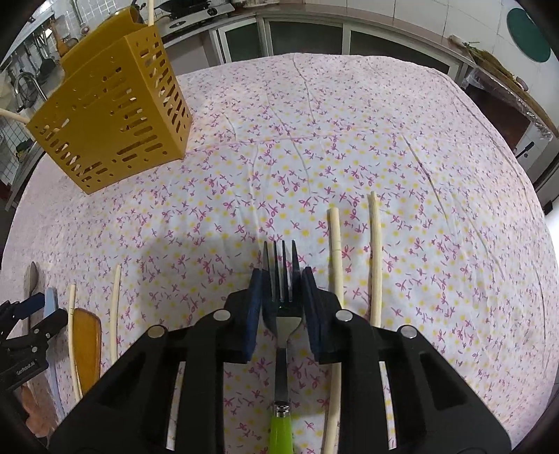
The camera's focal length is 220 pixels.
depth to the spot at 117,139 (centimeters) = 14
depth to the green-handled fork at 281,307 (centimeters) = 11
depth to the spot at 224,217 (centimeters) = 15
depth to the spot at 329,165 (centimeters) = 16
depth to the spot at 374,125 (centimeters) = 18
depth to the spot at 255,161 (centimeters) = 17
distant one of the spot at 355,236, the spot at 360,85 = spot at 360,85
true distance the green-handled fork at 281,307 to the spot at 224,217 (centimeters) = 7
